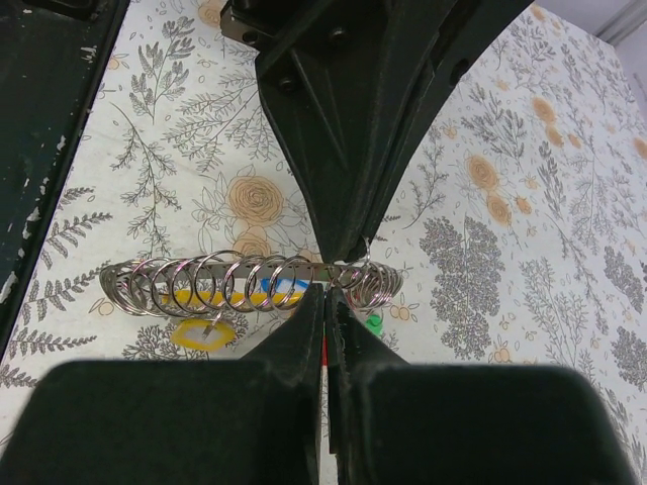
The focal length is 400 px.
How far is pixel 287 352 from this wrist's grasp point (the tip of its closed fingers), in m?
0.064

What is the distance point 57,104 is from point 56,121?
0.013 meters

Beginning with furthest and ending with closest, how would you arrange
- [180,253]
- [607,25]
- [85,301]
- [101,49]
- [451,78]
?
[607,25] → [101,49] → [180,253] → [85,301] → [451,78]

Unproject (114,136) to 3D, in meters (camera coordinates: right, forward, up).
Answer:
(-0.136, 0.251, 0.071)

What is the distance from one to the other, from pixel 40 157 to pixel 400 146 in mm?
213

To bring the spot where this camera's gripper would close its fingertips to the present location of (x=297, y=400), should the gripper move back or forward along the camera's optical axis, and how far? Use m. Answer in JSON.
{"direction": "back", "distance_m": 0.104}

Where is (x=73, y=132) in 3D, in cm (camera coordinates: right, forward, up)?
(-15.6, 24.1, 7.0)

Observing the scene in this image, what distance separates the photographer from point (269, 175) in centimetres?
28.7

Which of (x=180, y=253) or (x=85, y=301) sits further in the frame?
(x=180, y=253)

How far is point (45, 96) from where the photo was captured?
24.3cm

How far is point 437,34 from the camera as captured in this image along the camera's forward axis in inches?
4.75

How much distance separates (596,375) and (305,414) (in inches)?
15.42

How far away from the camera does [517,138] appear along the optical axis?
438 millimetres

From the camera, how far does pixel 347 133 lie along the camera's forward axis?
139 millimetres

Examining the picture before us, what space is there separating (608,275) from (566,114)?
0.740 ft

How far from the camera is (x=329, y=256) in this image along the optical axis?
5.93 inches

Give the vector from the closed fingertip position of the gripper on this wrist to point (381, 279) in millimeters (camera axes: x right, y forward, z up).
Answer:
(26, 38, 3)

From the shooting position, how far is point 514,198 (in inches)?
15.54

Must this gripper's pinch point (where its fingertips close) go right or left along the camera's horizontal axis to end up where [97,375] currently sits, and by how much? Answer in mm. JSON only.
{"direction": "left", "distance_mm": 19}

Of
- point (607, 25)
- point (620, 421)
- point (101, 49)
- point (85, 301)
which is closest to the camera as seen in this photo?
point (85, 301)

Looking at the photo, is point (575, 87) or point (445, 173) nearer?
point (445, 173)

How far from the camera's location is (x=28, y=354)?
0.191m

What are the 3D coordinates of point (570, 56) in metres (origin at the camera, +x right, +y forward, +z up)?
(0.365, 0.587, 0.287)

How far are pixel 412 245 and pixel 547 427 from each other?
291mm

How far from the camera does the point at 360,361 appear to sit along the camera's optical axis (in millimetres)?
80

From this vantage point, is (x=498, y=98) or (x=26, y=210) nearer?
(x=26, y=210)

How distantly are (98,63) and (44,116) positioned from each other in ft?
0.185
